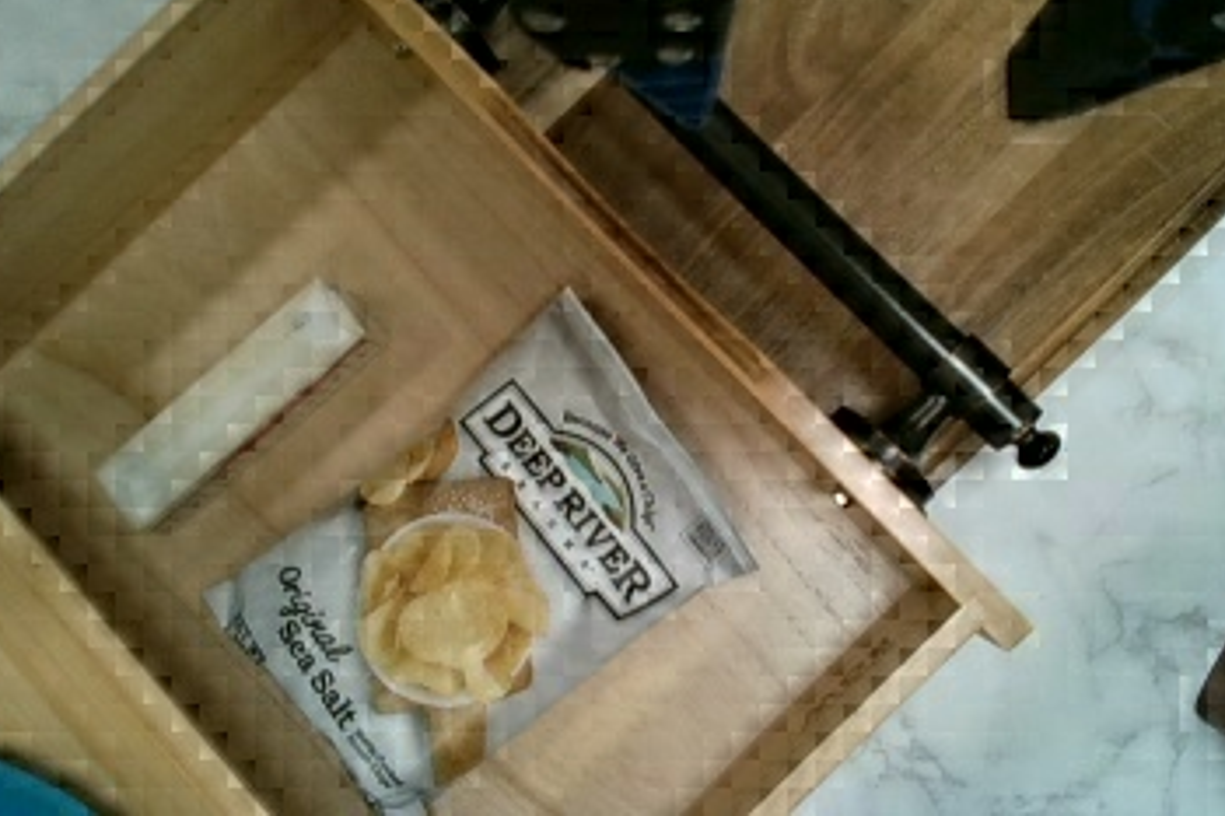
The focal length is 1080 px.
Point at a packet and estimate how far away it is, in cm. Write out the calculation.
Pixel: (624, 541)
Edge pixels: (312, 721), (663, 427)
Size in the image = sqrt((663 - 312)^2 + (721 - 427)^2) = 458 px
Real size ≈ 16.8 cm
Depth = focal length * real size / size in the image = 1080 * 16.8 / 458 = 39.6 cm
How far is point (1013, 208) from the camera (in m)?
0.448
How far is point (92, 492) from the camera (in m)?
0.447
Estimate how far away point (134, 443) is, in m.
0.419
